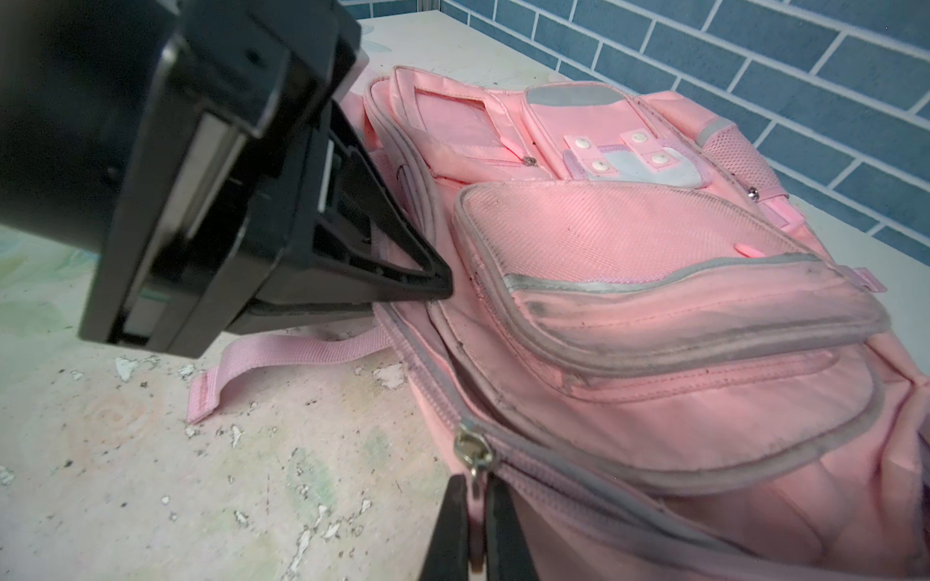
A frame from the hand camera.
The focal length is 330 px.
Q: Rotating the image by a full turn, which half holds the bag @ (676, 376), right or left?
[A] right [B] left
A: [A]
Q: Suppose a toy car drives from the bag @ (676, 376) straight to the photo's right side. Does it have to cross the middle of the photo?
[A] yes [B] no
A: [B]
